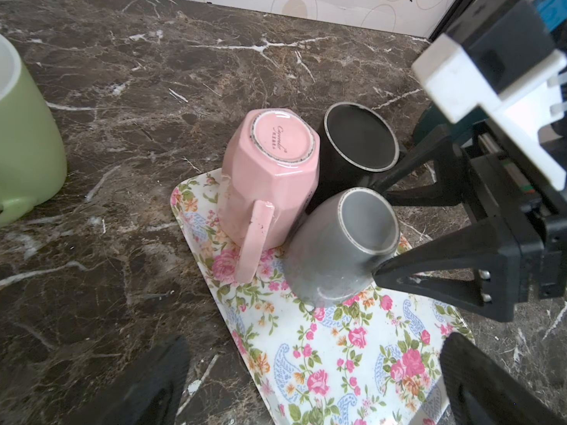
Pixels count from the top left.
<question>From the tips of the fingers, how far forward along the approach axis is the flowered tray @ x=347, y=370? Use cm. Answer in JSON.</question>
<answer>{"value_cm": 8.5}</answer>
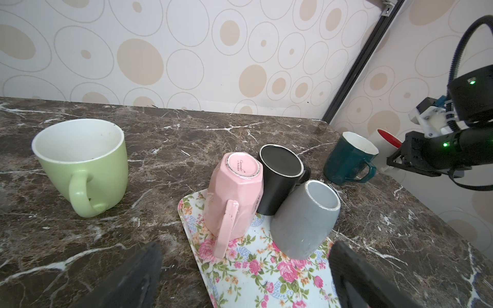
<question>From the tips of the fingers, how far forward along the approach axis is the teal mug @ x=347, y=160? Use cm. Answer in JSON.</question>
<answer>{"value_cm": 28.9}</answer>
